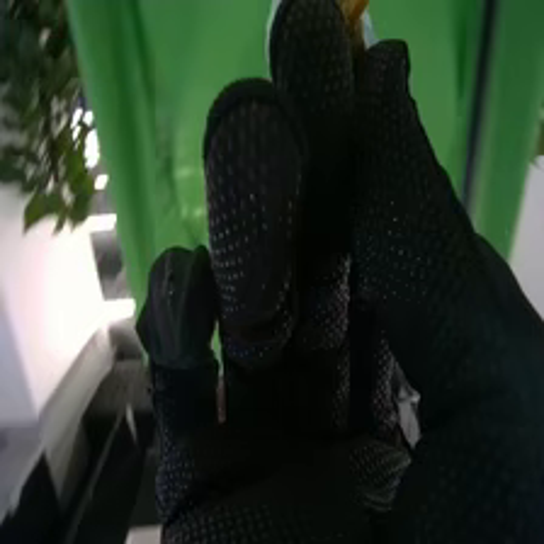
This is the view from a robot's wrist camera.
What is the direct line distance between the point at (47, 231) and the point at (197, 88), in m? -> 2.45m
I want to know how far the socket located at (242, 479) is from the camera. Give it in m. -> I can't tell, because I don't see any socket.
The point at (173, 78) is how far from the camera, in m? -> 1.12m
